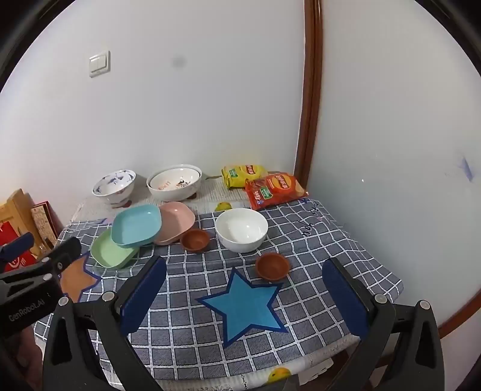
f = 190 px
Does moving the pink plate at (x=177, y=217) to where the grey checked cloth at (x=177, y=341) is mean moving it farther from the camera or closer to the camera?
(1) farther (2) closer

(2)

On the screen, to get to the blue star, which vertical direction does the pink plate at (x=177, y=217) need to take?
(1) down (2) up

(1)

Relative to where the white bowl at (x=241, y=228) is, is the grey checked cloth at (x=177, y=341) farther from the lens or closer to it?
(1) farther (2) closer

(2)

Does moving the blue star to where the white bowl at (x=241, y=228) is mean moving it farther from the camera or closer to the camera?
(1) closer (2) farther

(2)

To reach the white bowl at (x=241, y=228) in this image, which way should the blue star go vertically?
(1) up (2) down

(1)

From what you can see on screen, is the pink plate at (x=177, y=217) up or down from the grey checked cloth at (x=177, y=341)?
(1) down (2) up

(2)

Compared with 5.8 cm, is the white bowl at (x=241, y=228) narrower?
(1) Yes (2) No

(2)

